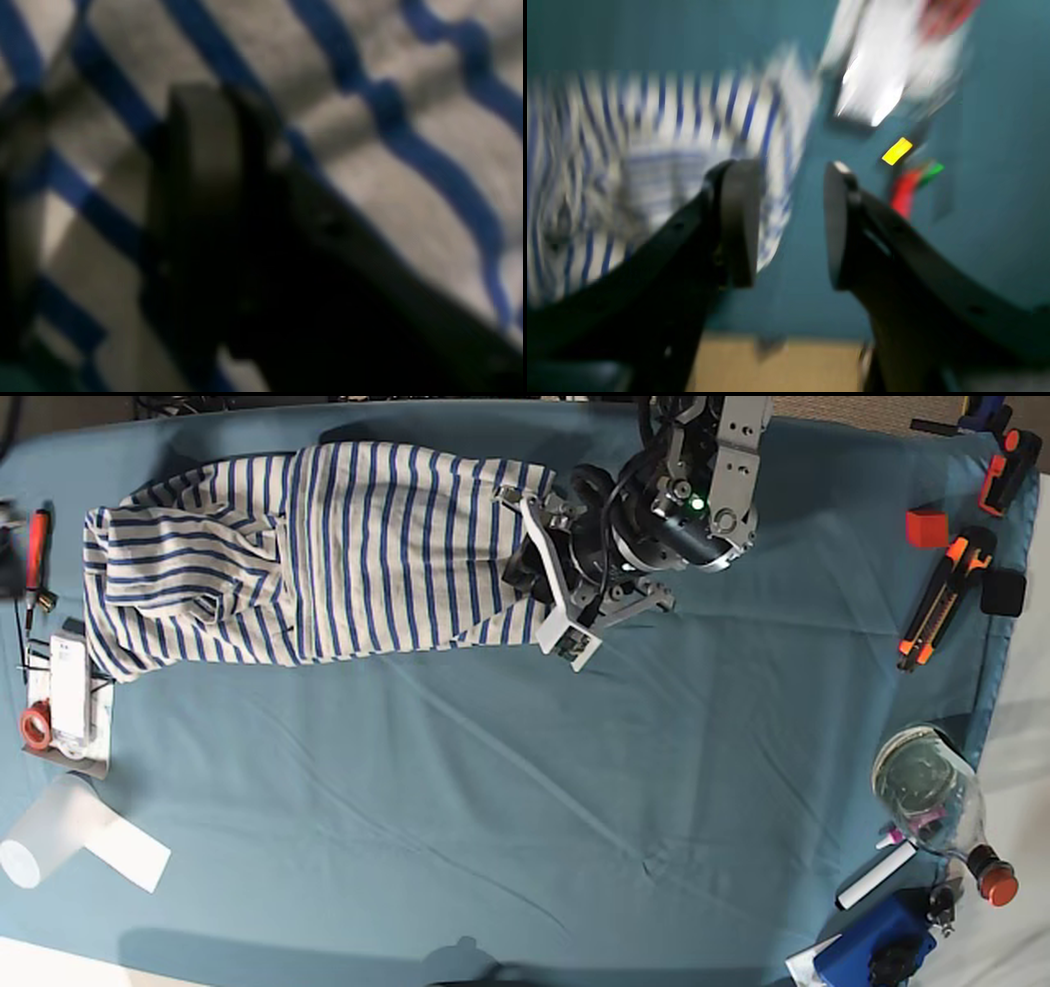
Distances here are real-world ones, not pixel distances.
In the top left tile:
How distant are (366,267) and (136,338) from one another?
5.2 cm

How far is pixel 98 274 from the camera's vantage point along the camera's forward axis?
11.0cm

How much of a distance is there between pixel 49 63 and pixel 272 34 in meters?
0.044

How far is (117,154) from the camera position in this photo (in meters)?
0.113

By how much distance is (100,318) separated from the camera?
111 millimetres

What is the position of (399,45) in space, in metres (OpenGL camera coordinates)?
(0.028, 0.032, -0.145)

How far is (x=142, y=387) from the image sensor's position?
11.5cm

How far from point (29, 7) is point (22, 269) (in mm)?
46

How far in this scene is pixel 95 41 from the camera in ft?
0.379

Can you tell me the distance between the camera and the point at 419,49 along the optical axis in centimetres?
14.7

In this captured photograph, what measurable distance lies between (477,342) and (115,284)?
0.206 ft

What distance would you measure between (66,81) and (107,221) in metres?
0.026

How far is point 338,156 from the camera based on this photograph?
0.140m

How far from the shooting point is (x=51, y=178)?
108 millimetres

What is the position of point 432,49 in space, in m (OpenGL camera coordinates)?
(0.035, 0.031, -0.147)

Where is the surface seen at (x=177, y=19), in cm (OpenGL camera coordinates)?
(-1.6, 3.4, -12.1)

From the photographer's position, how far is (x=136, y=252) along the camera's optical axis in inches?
4.42
